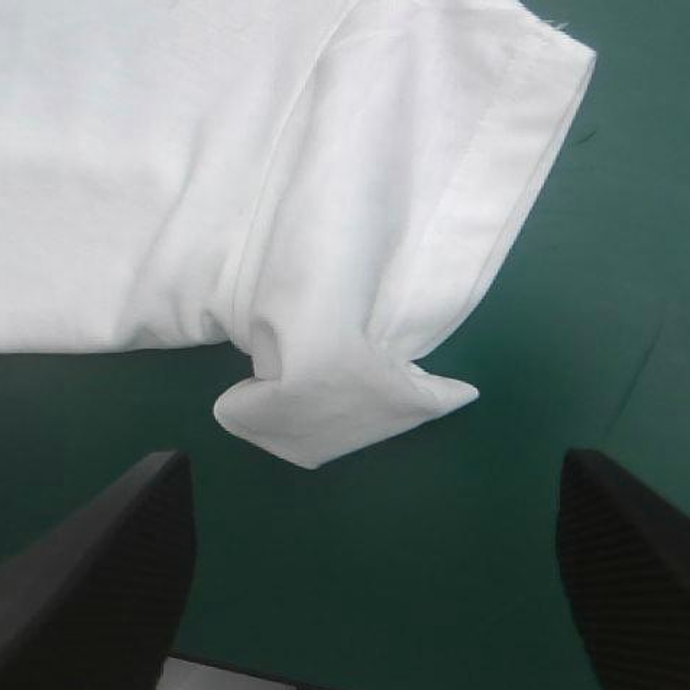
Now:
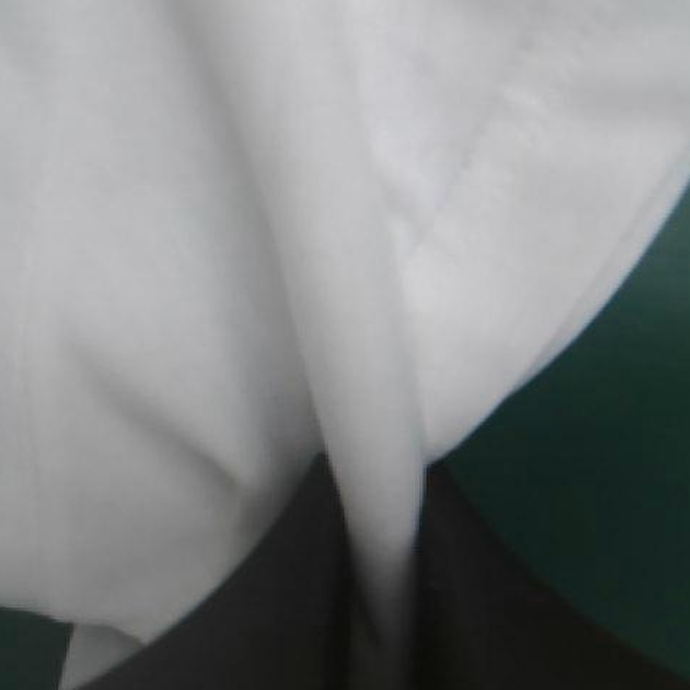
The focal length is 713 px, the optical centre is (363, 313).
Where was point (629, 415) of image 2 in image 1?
[542, 297]
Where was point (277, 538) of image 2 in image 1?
on the gripper
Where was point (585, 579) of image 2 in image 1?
[531, 386]
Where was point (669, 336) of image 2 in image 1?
[553, 260]
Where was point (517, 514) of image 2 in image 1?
[497, 351]
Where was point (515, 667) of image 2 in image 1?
on the gripper
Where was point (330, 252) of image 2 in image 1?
[417, 222]
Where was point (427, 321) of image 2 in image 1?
[455, 256]
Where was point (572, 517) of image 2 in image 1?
[522, 351]
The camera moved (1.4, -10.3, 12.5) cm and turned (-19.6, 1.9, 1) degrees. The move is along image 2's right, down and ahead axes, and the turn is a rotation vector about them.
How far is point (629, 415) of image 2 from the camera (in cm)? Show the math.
In image 1: (542, 297)
Lens distortion: small
Corrected for the turn = (542, 297) rotated by (19.6, -1.9, -1) degrees = (526, 39)
Disparity in y = 39 − 415 = -376 px
Pixels from centre = 39 − 313 = -274 px
Depth = (focal length × move down − pixels from centre × move ahead) / disparity = (713 × (-10.3) − (-274) × 12.5) / (-376) = (-7343.9 − (-3425)) / (-376) = -3918.9 / (-376) = 10.4 cm
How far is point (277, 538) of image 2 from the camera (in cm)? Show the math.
In image 1: it moves with the camera, so can't triangulate
Estimated depth ≈ 8.9 cm
